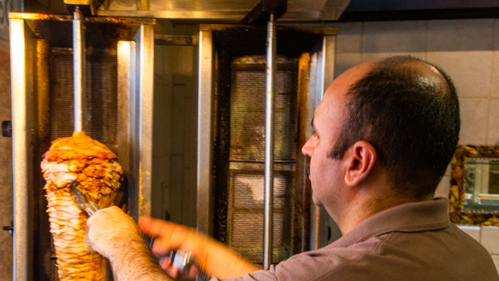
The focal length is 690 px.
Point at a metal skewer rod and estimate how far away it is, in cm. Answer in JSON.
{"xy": [270, 141], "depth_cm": 158.3}
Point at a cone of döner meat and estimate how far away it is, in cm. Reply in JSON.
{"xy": [76, 248], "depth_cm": 147.5}
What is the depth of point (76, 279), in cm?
149.5
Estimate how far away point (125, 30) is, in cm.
159.7
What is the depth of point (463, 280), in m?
1.10
